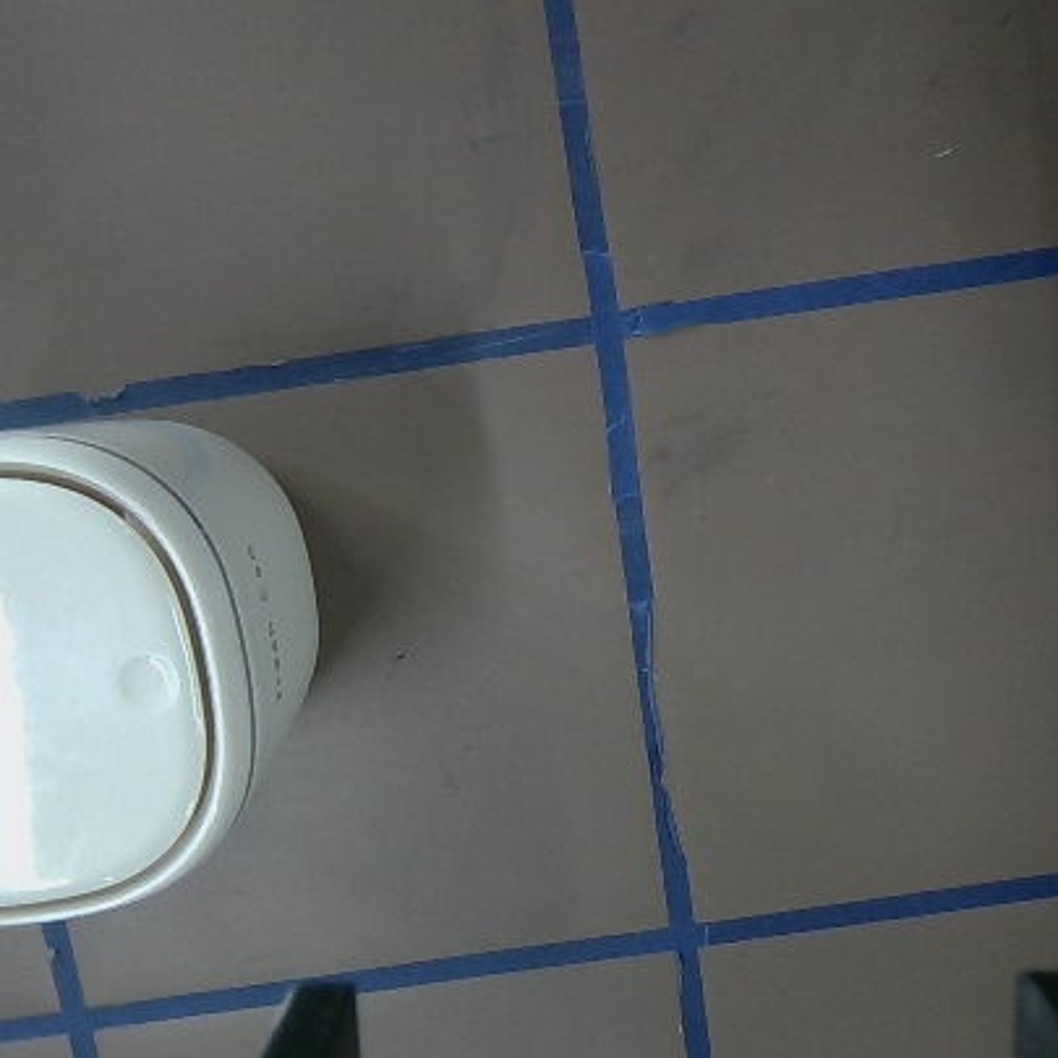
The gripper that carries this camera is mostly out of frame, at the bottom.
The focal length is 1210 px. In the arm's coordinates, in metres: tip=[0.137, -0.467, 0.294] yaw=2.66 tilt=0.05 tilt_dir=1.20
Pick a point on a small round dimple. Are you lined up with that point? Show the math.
Small round dimple: at (147, 675)
Spot straight below the gripper: (621, 624)
Error right in the image ≈ -0.126 m
Error up in the image ≈ 0.014 m, after correcting for the viewing angle (in raw pixels, the point is below the landing spot)
Image right, in the arm's axes = (cos(yaw), sin(yaw)) = (cos(2.66), sin(2.66)) = (-0.886, 0.463)
Image up, in the arm's axes = (-sin(yaw), cos(yaw)) = (-0.463, -0.886)
Move = error right × image right + error up × image up = -0.126 × (-0.886, 0.463) + 0.014 × (-0.463, -0.886) = (0.105, -0.071) m
Goal = tip + move = (0.137, -0.467) + (0.105, -0.071) = (0.242, -0.538) m
Length of the move = √(0.105² + (-0.071)²) = 0.127 m
Lined up (within 0.02 m)? 0.127 ≥ 0.02, so no
